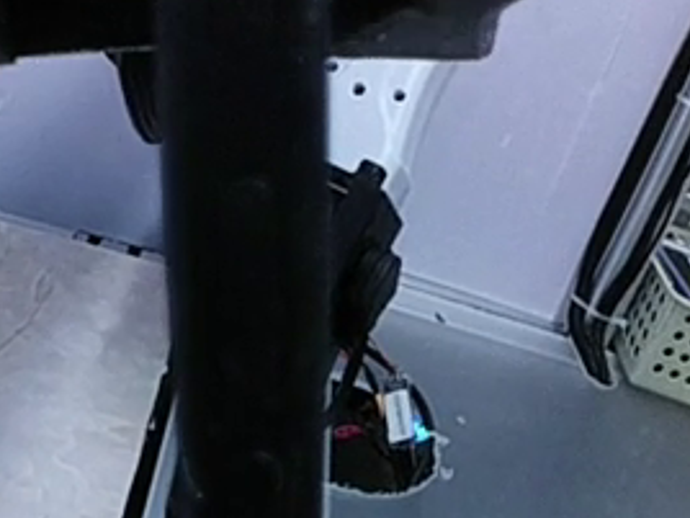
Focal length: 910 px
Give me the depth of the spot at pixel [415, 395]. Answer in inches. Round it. About 21 inches.
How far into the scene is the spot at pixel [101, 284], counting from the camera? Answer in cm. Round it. About 55 centimetres.
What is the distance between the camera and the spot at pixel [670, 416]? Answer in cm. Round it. About 65 centimetres.
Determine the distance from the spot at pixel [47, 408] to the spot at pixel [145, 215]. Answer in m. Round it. About 0.26 metres.
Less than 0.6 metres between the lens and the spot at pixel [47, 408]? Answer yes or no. Yes.
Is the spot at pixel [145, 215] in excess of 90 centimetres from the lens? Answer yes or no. No.
